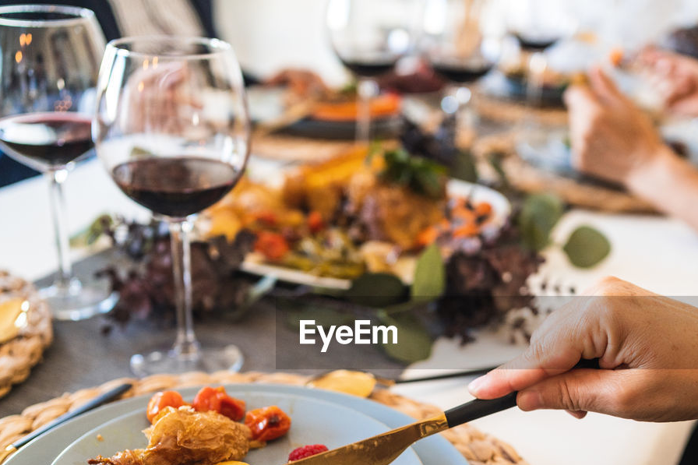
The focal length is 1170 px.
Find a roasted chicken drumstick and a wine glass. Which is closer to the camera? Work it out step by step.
Roasted chicken drumstick: at (166, 460), depth ≈ 64.0 cm
Wine glass: at (174, 156), depth ≈ 80.9 cm
Compare the depths: 64.0 < 80.9
Closer to the camera: roasted chicken drumstick
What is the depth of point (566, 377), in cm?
67.0
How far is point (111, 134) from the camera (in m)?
0.790
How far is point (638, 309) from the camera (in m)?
0.649
